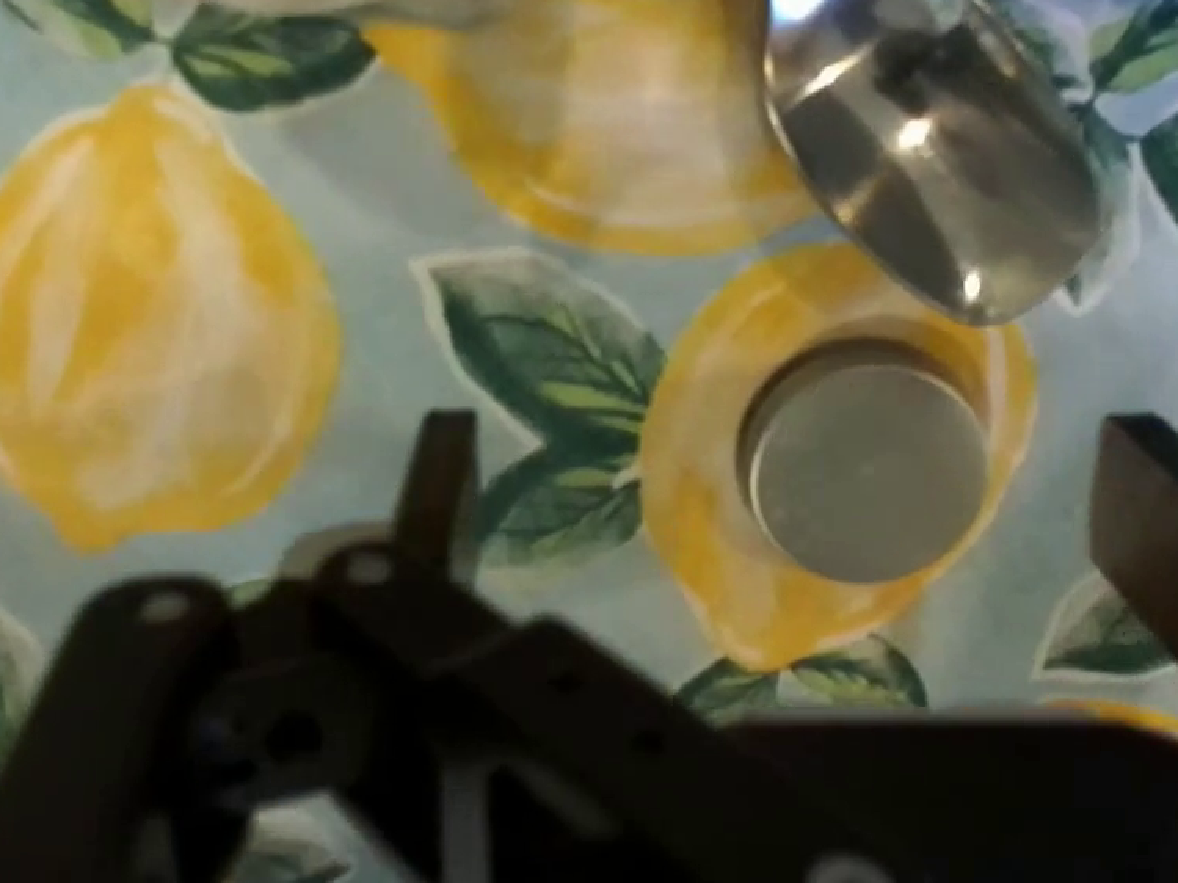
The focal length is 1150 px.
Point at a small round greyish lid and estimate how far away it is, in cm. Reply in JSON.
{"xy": [861, 433], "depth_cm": 19.7}
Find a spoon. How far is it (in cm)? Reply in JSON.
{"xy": [924, 124], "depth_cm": 17.0}
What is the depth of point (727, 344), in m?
0.202
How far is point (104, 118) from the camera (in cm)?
18.8
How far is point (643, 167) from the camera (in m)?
0.192
